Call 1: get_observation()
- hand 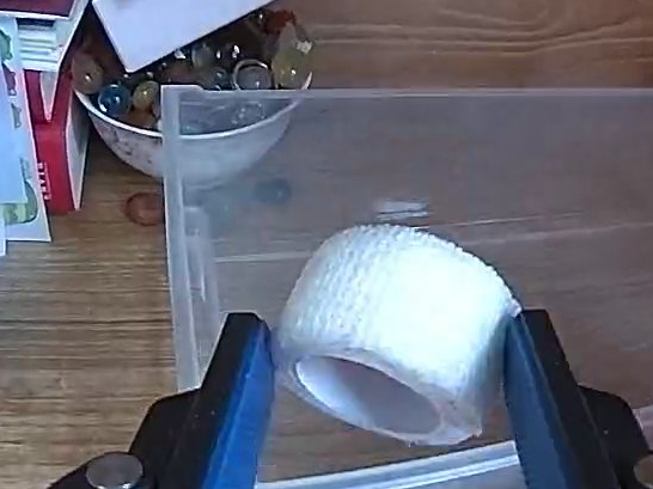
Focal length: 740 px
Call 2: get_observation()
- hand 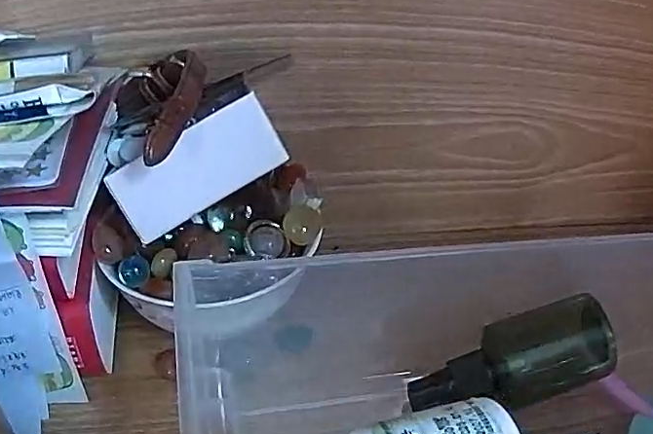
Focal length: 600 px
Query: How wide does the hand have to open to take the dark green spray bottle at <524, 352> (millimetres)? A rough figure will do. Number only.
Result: 40
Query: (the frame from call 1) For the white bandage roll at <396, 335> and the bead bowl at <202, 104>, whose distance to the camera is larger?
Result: bead bowl
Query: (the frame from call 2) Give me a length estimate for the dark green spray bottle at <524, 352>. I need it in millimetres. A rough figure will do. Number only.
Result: 98
